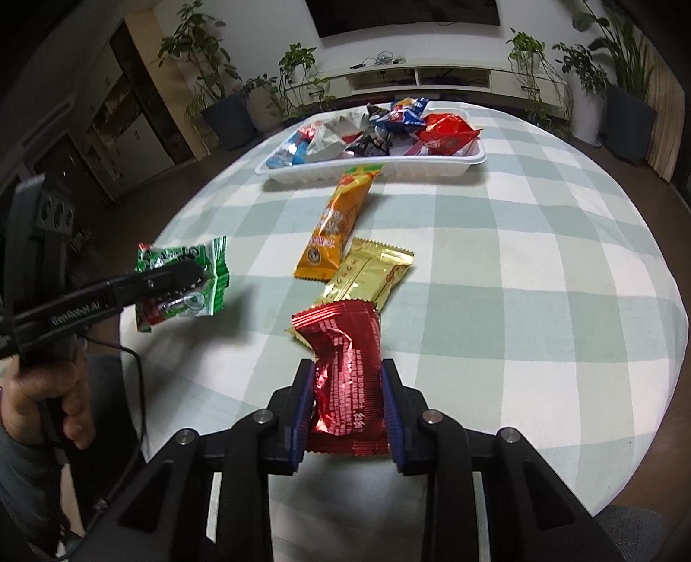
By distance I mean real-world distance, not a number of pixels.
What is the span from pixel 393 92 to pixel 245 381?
6.799ft

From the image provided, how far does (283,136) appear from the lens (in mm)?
443

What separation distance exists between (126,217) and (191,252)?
351.2 cm

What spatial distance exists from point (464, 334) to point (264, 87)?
234.7 centimetres

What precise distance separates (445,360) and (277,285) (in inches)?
5.42

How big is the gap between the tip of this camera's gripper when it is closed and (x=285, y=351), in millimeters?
60

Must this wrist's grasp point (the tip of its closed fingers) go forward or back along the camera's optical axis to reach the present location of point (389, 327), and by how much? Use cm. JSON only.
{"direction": "forward", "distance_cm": 3.4}

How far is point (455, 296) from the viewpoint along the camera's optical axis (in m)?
0.163

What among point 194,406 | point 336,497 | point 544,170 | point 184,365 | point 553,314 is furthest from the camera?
point 544,170

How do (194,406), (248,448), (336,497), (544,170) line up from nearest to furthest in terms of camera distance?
(248,448)
(336,497)
(194,406)
(544,170)

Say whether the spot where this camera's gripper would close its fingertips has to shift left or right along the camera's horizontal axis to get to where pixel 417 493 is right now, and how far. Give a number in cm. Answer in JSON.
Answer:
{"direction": "right", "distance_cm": 3.5}

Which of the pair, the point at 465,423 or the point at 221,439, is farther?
the point at 465,423

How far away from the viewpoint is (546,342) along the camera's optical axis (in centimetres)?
12.6

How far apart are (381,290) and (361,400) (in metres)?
0.082

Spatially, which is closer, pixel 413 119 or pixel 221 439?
pixel 221 439

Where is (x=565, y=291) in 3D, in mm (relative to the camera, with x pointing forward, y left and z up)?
(138, -152, 5)

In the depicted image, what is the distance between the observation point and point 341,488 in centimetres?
11.4

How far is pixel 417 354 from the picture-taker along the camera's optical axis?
0.490 ft

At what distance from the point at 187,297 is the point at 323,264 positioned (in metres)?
0.102

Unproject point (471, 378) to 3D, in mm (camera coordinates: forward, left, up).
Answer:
(132, -70, -44)

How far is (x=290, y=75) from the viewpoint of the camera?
1492 mm

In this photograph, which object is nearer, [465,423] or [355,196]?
[465,423]

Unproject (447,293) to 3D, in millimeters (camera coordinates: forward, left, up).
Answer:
(166, -66, 4)

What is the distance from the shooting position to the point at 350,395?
10.3 cm

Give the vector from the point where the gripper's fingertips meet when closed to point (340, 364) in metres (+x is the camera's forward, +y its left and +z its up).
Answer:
(-0.020, 0.004, 0.009)

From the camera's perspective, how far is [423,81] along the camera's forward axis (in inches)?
51.93

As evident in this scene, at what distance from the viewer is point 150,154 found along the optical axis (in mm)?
2345
